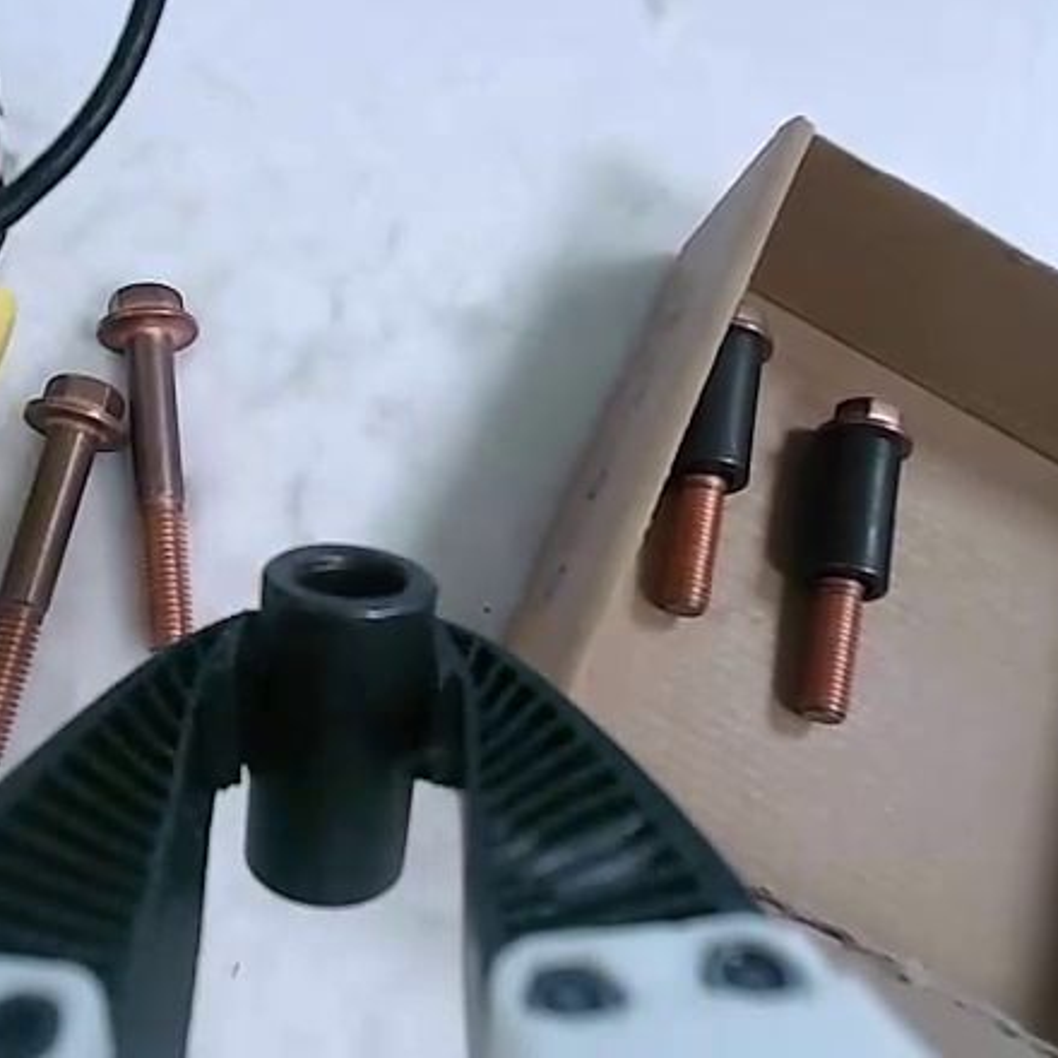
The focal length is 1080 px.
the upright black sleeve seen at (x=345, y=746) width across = 22 millimeters
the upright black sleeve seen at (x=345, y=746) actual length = 42 millimeters
